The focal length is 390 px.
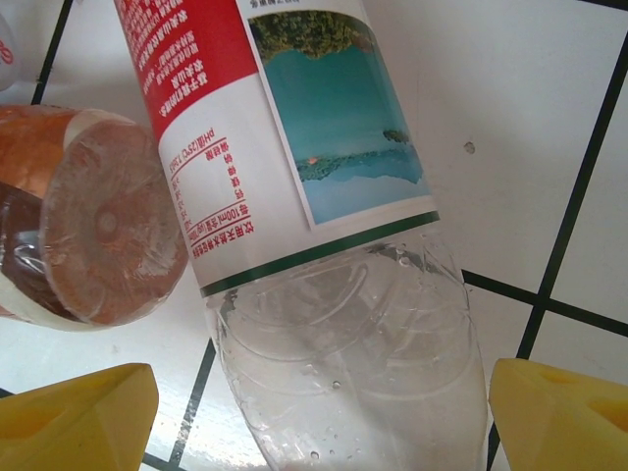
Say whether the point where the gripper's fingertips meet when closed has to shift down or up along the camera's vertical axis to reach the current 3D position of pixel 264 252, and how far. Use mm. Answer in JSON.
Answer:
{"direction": "up", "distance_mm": 32}

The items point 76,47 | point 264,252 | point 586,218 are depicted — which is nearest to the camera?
point 264,252

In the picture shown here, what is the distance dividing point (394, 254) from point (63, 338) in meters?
0.14

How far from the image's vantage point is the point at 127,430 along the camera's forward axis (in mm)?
81

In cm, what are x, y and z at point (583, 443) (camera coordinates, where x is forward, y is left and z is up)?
(6.2, -4.3, -3.3)

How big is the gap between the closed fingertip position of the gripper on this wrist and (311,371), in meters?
0.02

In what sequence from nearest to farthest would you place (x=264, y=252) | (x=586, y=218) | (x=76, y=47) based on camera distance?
(x=264, y=252) → (x=586, y=218) → (x=76, y=47)

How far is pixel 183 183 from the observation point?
0.267 ft

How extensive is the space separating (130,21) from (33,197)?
0.04 m

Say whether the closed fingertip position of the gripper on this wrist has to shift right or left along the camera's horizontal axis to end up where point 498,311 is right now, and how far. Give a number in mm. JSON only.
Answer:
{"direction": "right", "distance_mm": 58}

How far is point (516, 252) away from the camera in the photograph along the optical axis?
0.412 feet

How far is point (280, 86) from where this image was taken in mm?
73

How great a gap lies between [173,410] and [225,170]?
0.345 feet

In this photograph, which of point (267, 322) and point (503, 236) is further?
point (503, 236)

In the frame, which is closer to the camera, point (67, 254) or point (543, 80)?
point (67, 254)

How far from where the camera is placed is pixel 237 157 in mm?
74

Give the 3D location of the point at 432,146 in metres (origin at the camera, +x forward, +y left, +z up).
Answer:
(0.130, -0.040, 0.031)

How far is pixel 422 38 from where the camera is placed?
5.19 inches

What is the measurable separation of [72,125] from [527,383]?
0.11 metres

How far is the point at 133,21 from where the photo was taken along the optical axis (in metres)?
0.09

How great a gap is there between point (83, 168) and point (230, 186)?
38 millimetres

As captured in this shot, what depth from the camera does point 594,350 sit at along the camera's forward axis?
0.12 m

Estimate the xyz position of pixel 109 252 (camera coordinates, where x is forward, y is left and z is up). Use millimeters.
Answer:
(97, 51, -3)

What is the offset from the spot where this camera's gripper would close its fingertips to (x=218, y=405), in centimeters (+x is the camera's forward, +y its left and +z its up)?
(4.5, 3.6, -2.5)

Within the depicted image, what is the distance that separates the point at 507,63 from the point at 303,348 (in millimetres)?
116

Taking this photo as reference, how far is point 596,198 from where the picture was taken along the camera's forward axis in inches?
4.84

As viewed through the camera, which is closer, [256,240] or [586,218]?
[256,240]
